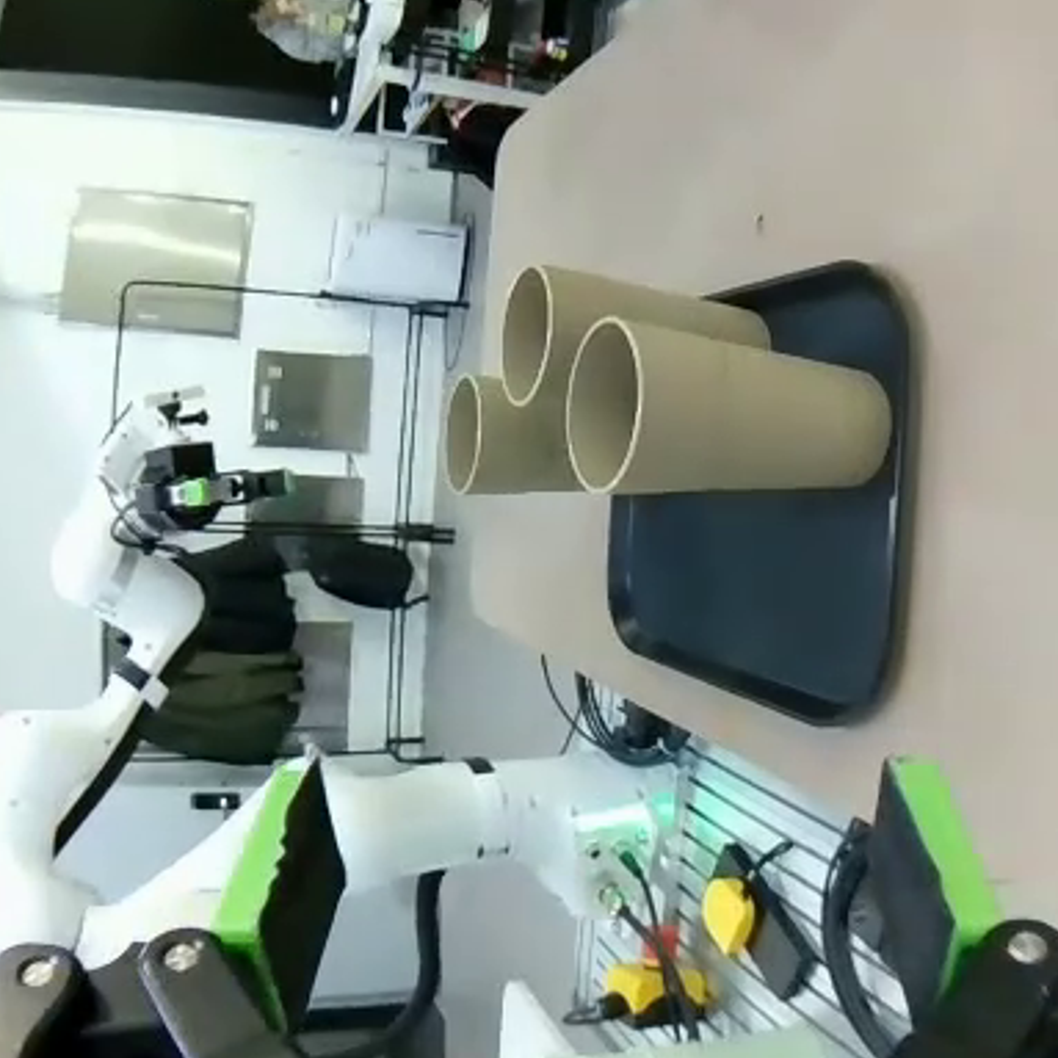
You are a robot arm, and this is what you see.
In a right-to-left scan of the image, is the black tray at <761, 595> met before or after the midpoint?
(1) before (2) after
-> (1)
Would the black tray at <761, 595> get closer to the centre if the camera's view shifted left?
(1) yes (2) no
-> (2)
